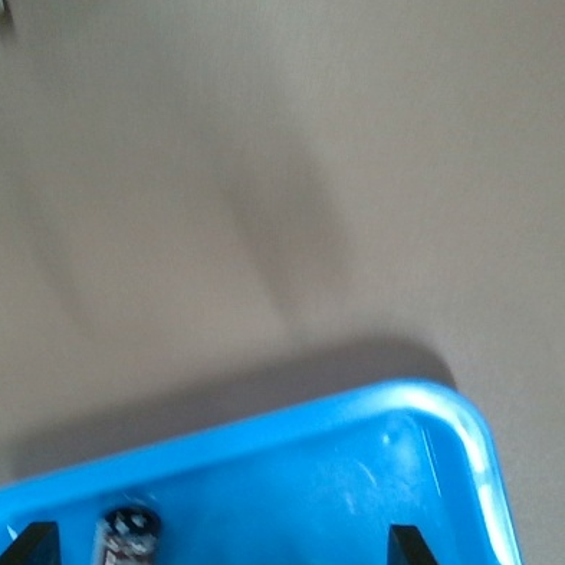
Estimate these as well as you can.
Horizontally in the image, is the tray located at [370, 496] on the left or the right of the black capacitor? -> right
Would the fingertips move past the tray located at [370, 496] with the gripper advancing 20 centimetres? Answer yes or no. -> yes
